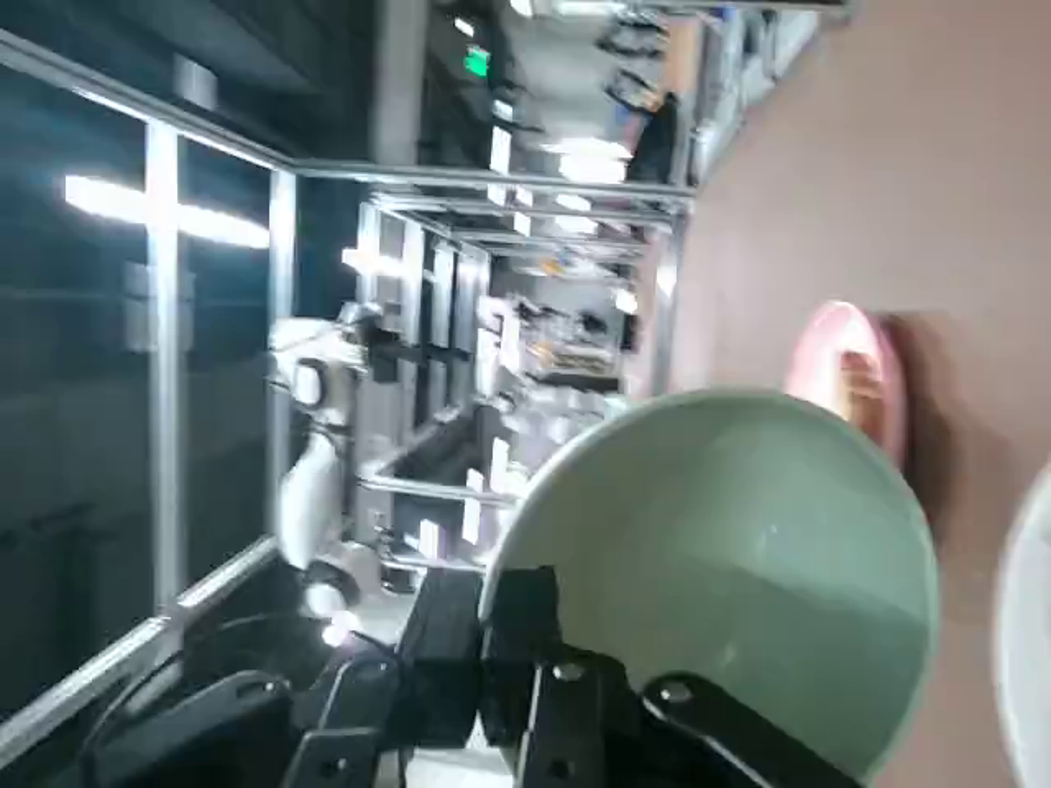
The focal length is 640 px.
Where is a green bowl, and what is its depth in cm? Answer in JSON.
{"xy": [731, 537], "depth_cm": 17.4}
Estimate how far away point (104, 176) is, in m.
2.89
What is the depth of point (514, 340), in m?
4.33
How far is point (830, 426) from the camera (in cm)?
14.8
